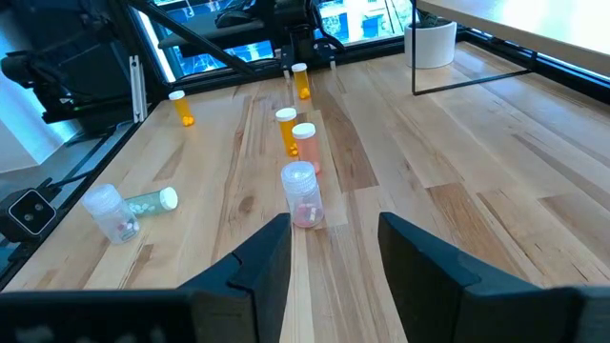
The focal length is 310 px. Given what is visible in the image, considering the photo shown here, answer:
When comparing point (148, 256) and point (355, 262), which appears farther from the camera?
point (148, 256)

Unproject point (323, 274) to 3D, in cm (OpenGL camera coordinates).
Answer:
(1.0, -8.7, -26.2)

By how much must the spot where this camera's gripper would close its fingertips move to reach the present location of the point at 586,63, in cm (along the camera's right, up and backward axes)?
(16.2, 8.7, -8.2)

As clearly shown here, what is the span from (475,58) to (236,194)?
534 mm

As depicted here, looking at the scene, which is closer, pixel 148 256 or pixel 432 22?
pixel 148 256

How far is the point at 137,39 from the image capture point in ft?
2.102

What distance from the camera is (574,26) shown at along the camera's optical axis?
0.227 m

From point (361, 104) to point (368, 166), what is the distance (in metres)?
0.181

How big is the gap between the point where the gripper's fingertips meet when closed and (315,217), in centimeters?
19.7

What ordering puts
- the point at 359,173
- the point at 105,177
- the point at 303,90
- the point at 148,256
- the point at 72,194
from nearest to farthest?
the point at 148,256
the point at 359,173
the point at 72,194
the point at 105,177
the point at 303,90

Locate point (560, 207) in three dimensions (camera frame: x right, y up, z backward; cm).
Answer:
(22.6, -3.2, -27.6)

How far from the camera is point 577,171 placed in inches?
12.14

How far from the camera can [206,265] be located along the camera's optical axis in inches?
11.46

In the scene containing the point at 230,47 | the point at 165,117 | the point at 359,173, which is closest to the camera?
the point at 359,173

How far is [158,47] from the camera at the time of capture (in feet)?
2.231

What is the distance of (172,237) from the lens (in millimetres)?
331

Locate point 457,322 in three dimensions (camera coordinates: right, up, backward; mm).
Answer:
(29, -30, -60)

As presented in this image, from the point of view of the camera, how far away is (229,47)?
1025mm

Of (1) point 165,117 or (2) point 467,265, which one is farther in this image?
(1) point 165,117

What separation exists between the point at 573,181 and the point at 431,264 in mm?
326

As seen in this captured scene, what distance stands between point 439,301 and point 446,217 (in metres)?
0.245

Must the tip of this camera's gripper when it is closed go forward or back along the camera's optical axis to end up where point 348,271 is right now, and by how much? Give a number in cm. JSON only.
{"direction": "forward", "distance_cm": 15.1}

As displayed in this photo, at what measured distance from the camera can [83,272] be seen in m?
0.310

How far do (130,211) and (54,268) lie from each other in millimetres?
93

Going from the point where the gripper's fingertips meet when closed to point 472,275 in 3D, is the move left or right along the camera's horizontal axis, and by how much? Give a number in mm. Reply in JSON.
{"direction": "right", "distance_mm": 22}

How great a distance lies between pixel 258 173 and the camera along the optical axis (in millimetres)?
402

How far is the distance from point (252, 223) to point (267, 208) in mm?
26
